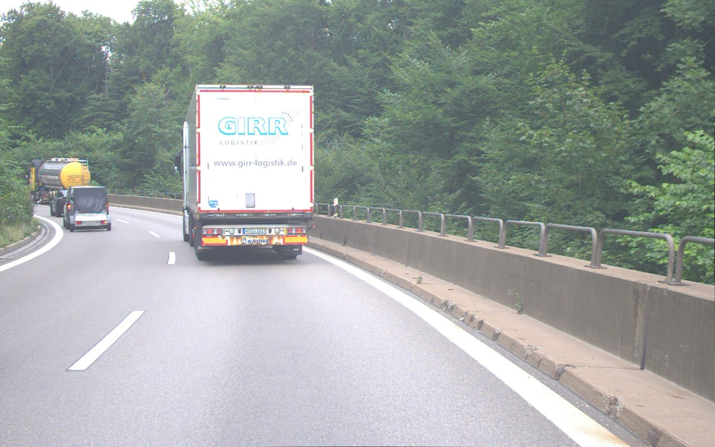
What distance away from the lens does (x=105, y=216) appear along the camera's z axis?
52.7 meters

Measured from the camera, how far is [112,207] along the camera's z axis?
173 feet

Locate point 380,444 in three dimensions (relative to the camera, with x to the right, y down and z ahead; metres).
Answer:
(0.15, 1.37, 7.83)

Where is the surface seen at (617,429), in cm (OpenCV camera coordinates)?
(173, 138, 840)

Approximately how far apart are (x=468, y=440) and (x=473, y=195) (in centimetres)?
5945

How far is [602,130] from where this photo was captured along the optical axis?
35.7 meters

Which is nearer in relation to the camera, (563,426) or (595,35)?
(563,426)

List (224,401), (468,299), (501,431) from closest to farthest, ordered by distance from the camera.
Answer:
(501,431)
(224,401)
(468,299)

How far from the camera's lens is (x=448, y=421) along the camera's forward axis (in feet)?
28.6

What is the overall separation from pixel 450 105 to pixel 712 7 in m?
30.1

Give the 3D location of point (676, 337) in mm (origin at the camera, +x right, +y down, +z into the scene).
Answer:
(2500, 916, 9916)

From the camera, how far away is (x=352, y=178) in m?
68.7

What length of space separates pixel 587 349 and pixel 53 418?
513cm

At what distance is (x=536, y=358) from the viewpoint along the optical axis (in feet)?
38.7

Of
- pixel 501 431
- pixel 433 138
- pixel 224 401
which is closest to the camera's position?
pixel 501 431

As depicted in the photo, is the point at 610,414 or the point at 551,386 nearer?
the point at 610,414

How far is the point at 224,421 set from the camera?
8.58 m

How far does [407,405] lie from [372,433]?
3.40ft

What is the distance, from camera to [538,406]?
30.6 ft

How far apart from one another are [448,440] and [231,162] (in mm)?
19231

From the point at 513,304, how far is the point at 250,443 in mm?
9113

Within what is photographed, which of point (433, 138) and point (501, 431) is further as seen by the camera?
point (433, 138)

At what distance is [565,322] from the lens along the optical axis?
1376 centimetres
